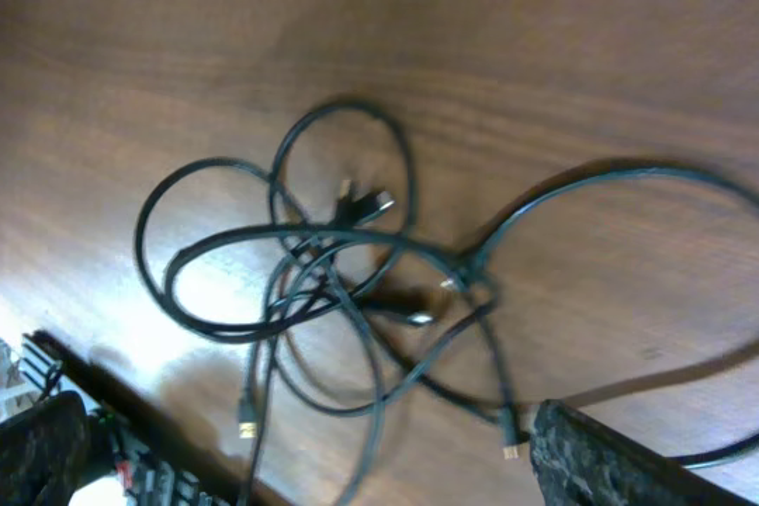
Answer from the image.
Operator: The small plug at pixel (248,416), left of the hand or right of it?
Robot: left
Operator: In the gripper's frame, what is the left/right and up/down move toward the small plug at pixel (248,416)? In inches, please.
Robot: 2.3 inches left, 8.7 inches down
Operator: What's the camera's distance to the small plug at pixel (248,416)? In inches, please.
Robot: 15.4 inches
